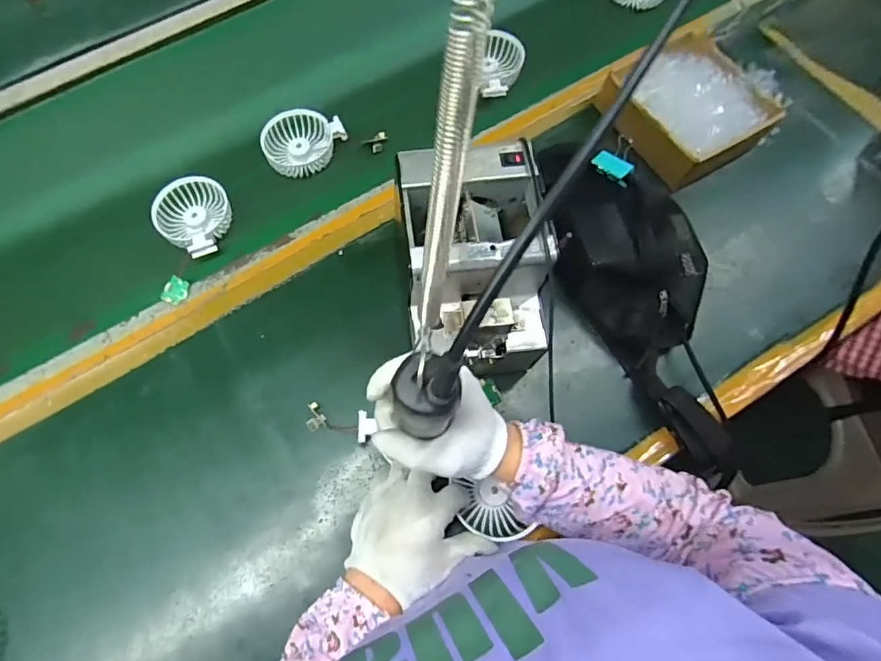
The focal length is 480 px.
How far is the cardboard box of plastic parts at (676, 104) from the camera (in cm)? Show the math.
Edges: (614, 67), (712, 173)
Physical size ≈ 17.3 cm
Size in the image = √((712 − 614)² + (173 − 67)²) = 144 px
Distance from the camera = focal length × physical size ÷ size in the image = 480 × 17.3 ÷ 144 = 57.7 cm
